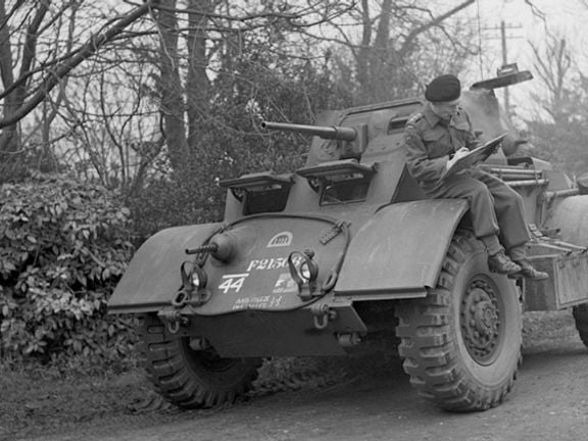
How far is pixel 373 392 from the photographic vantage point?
27.5 ft

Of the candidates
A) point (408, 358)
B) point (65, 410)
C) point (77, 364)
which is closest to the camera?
point (408, 358)

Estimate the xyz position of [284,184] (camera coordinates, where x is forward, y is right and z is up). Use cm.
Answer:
(839, -8, 28)

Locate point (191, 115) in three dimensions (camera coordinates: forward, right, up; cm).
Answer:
(1223, -118, 120)

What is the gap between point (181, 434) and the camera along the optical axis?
23.1ft

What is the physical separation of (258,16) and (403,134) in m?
1.73

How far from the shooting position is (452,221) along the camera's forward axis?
690cm

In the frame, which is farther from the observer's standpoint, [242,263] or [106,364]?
[106,364]

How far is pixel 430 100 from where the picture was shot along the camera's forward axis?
7648 mm

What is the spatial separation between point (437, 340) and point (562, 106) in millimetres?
22976

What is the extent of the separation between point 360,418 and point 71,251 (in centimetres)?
404

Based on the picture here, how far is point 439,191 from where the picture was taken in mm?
7379

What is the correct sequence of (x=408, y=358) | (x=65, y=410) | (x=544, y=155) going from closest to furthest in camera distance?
(x=408, y=358)
(x=65, y=410)
(x=544, y=155)

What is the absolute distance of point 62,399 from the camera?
865cm

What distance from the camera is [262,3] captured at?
35.2ft

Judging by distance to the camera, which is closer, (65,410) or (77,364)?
(65,410)

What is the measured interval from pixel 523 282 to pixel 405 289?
2.00 m

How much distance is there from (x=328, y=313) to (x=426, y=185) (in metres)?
1.29

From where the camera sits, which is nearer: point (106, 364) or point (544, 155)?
point (106, 364)

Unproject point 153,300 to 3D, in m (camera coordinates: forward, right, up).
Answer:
(7.68, -1.01, -0.58)

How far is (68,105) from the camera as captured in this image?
8977 mm

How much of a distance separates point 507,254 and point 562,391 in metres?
1.02

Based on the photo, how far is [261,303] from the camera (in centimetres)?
711
